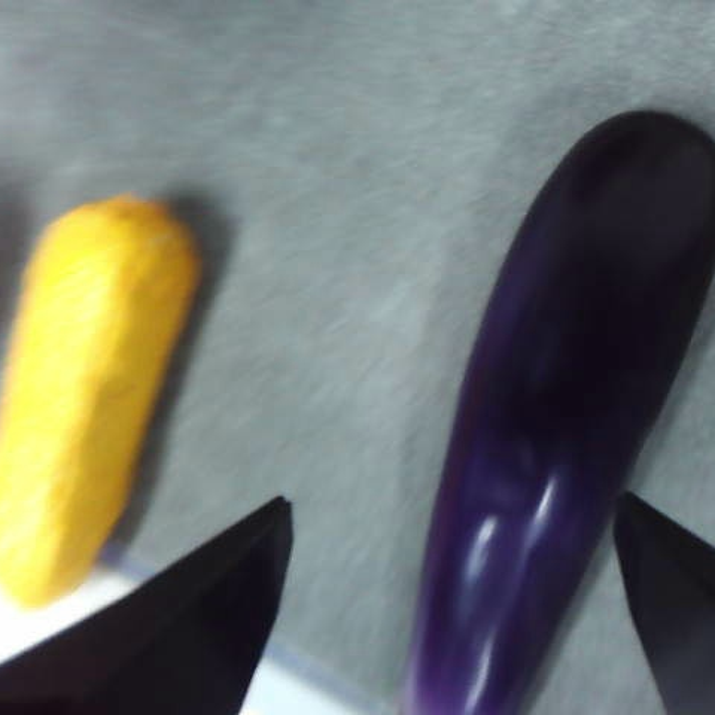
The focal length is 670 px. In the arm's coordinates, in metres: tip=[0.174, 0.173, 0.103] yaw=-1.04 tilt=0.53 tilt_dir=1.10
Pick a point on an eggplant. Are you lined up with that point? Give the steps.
Eggplant: pixel (608, 268)
Going straight down, the gripper lands at: (504, 491)
Offset right in the image ≈ 0.025 m
Offset up in the image ≈ 0.054 m
Image right, in the arm's axes = (cos(yaw), sin(yaw)) = (cos(-1.04), sin(-1.04)) = (0.506, -0.862)
Image up, in the arm's axes = (-sin(yaw), cos(yaw)) = (0.862, 0.506)
Move = offset right * image right + offset up * image up = 0.025 * (0.506, -0.862) + 0.054 * (0.862, 0.506) = (0.059, 0.006) m
New position = tip + move = (0.174, 0.173) + (0.059, 0.006) = (0.233, 0.179) m
Distance to move = sqrt(0.059^2 + 0.006^2) = 0.059 m
Lined up (within 0.02 m)? 0.059 >= 0.02, so no
